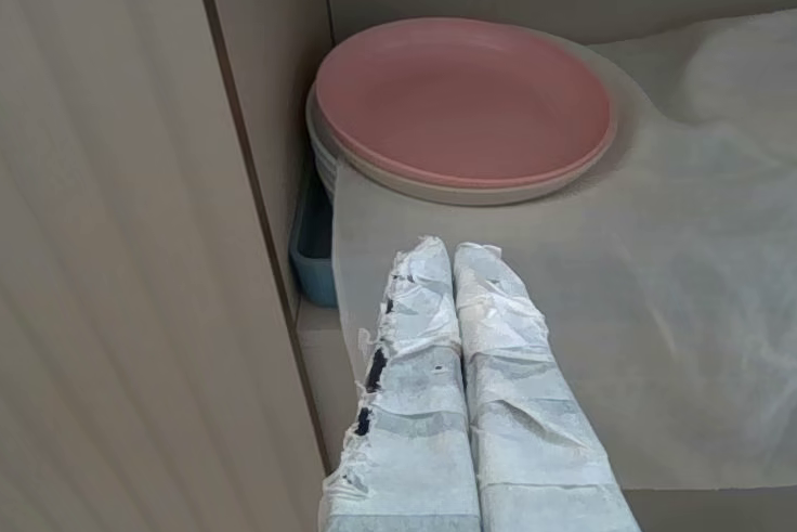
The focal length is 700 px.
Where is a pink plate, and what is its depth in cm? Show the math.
Location: (462, 100)
Edge pixels: (312, 92), (616, 131)
Size in the image = √((616 - 312)² + (131 - 92)²) = 306 px
True size ≈ 19.3 cm
Distance = focal length × true size / size in the image = 700 × 19.3 / 306 = 44.2 cm
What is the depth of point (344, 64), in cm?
47.1
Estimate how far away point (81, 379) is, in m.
0.438
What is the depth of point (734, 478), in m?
0.499
